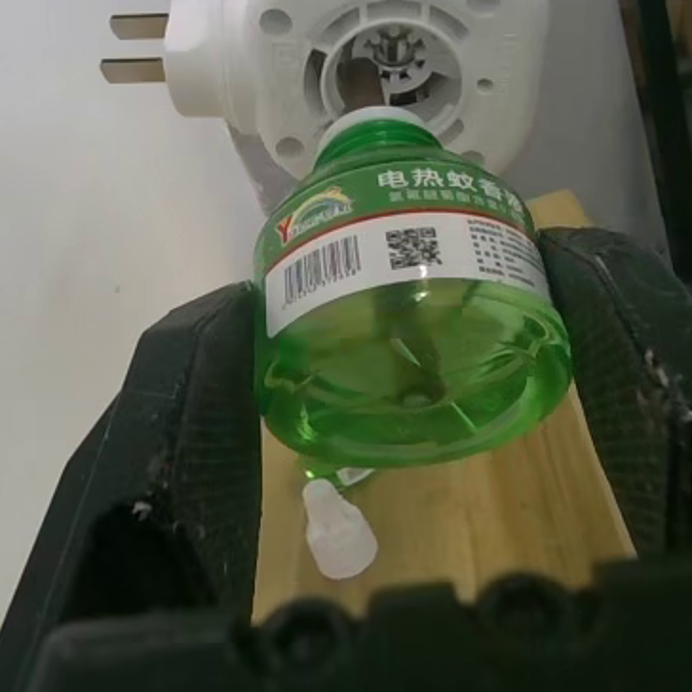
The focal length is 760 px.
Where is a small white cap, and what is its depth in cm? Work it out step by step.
Pixel: (333, 531)
Opposite edges: (313, 479), (356, 574)
Apparent size = √((356 − 313)² + (574 − 479)²) = 104 px
Real size ≈ 4.6 cm
Depth = focal length × real size / apparent size = 760 × 4.6 / 104 = 33.6 cm
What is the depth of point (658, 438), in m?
0.07
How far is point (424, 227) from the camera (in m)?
0.09
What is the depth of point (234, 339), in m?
0.09
